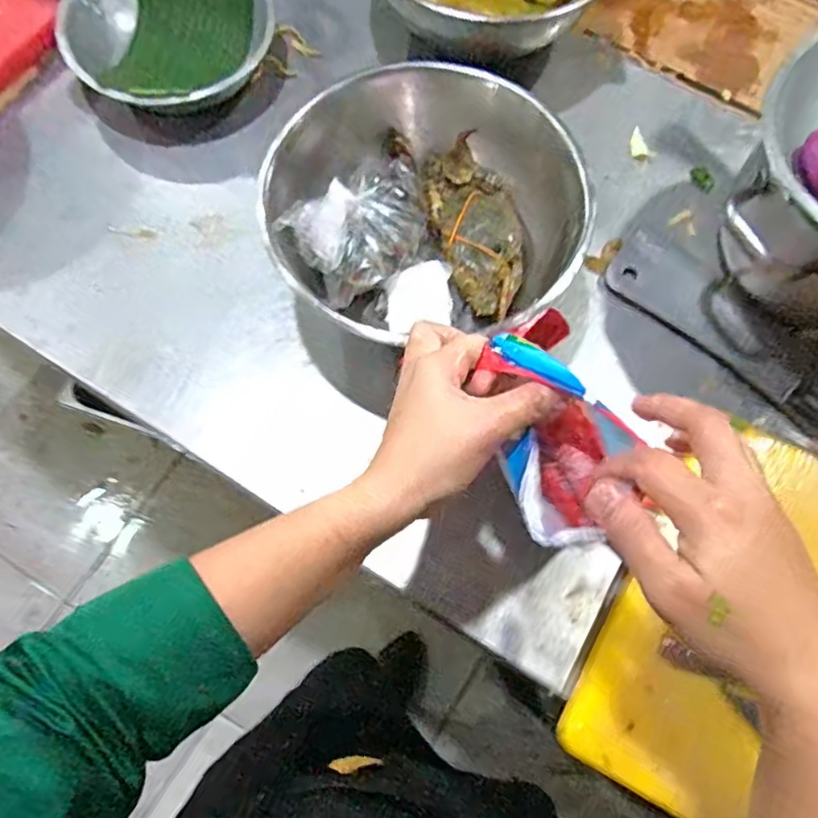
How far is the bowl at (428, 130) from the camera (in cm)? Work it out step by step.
Edges: (256, 204), (594, 204)
Real size ≈ 28.9 cm
Apparent size = 594 - 256 = 338 px
Focal length ≈ 600 px
Depth = focal length * real size / apparent size = 600 * 28.9 / 338 = 51.3 cm
